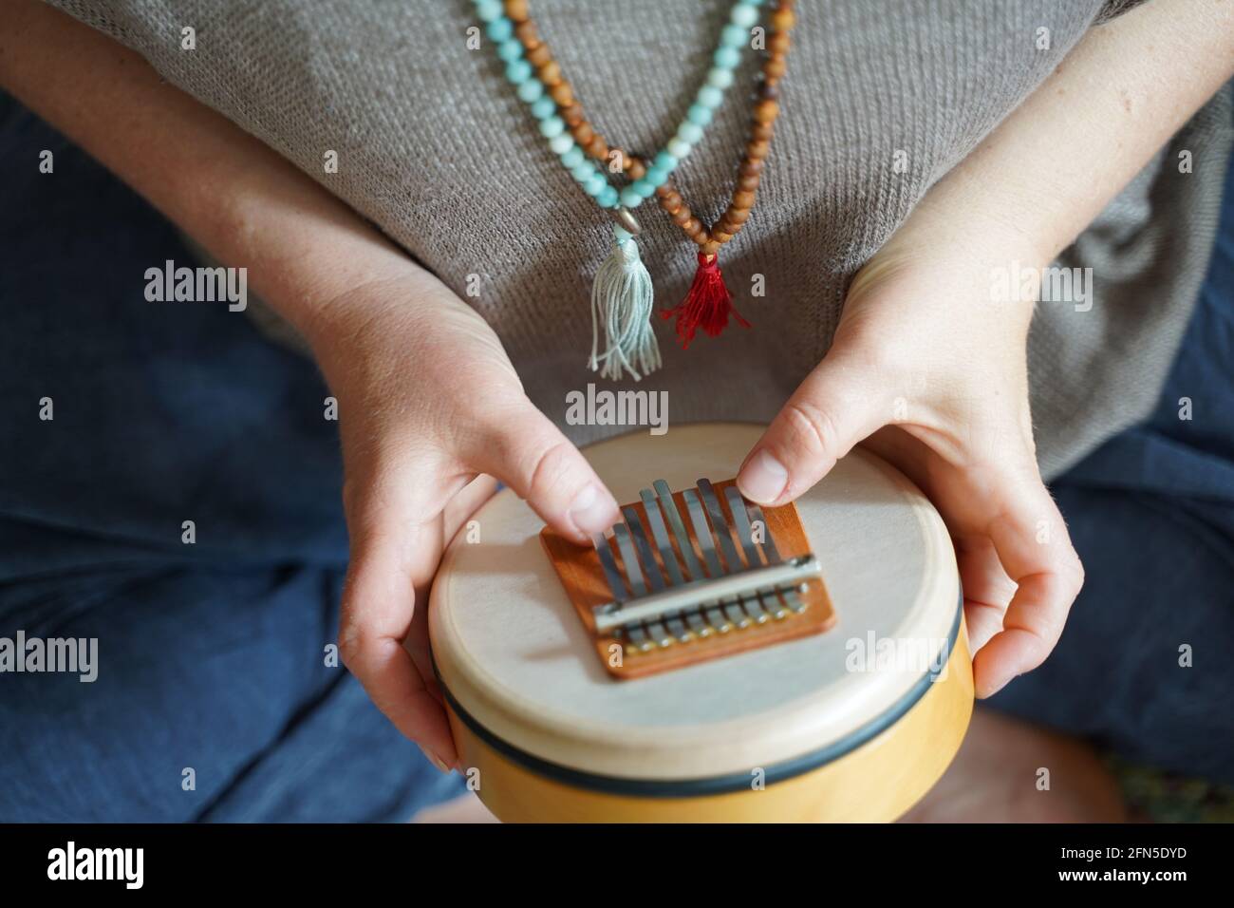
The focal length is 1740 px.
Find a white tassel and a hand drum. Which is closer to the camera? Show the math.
White tassel: pixel (624, 314), depth ~ 63.9 cm
Hand drum: pixel (707, 646), depth ~ 57.1 cm
Comparison: 57.1 < 63.9
Closer: hand drum
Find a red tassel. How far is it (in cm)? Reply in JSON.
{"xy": [704, 303], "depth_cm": 64.0}
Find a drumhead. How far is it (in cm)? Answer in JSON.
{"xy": [722, 698], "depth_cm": 55.6}
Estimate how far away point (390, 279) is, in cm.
64.6
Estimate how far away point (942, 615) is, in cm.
57.9
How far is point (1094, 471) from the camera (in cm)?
78.5
